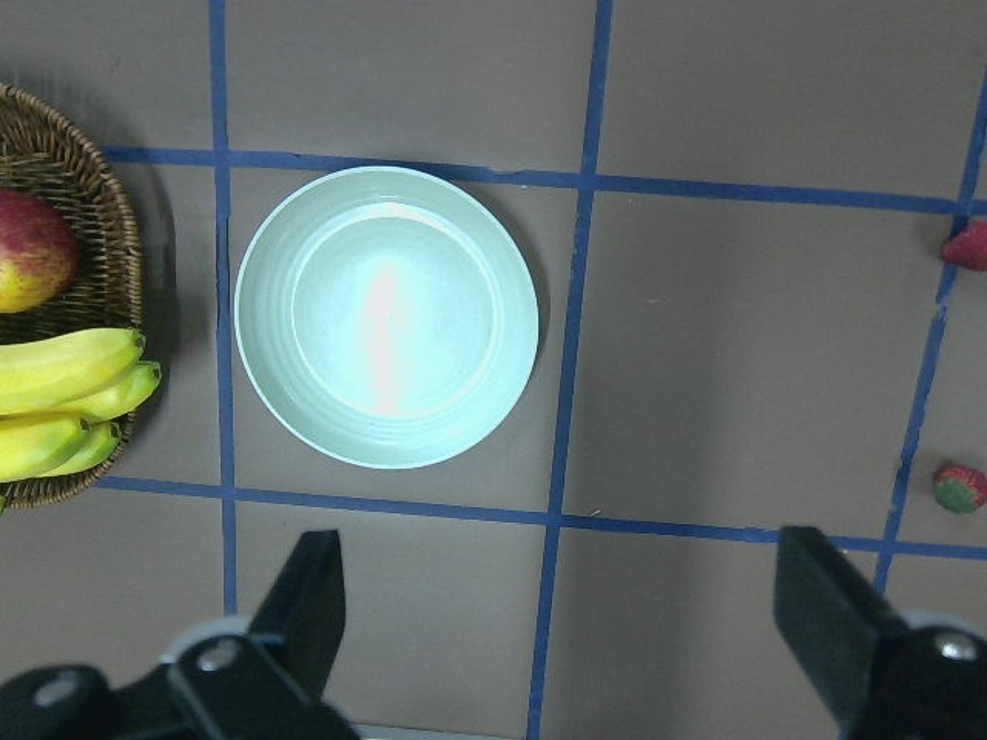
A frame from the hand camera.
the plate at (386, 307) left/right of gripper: left
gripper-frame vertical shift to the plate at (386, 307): up by 0.4 inches
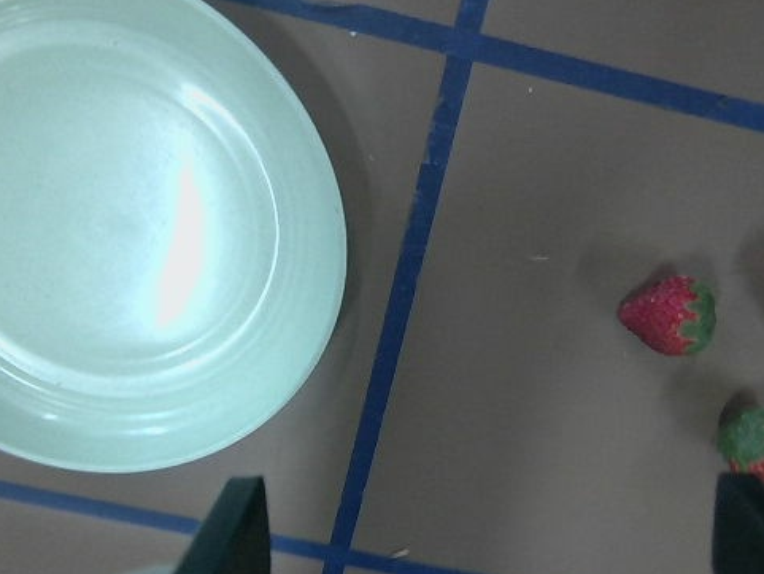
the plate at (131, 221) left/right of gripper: left
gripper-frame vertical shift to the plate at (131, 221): up by 1.8 inches
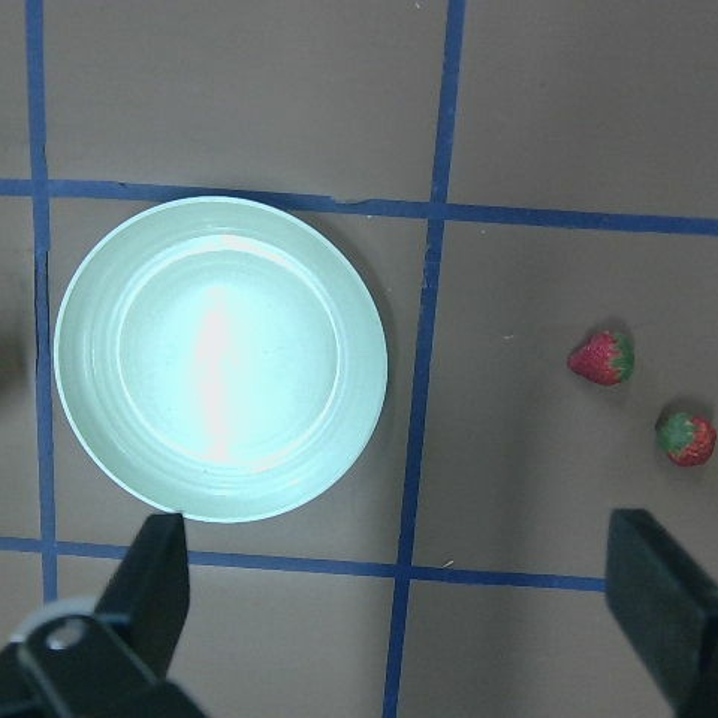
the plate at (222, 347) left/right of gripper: left
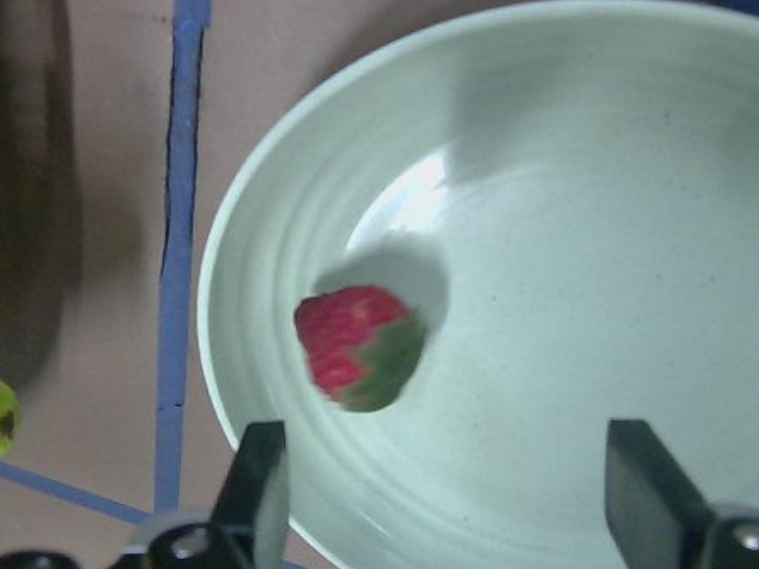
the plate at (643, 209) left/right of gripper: right
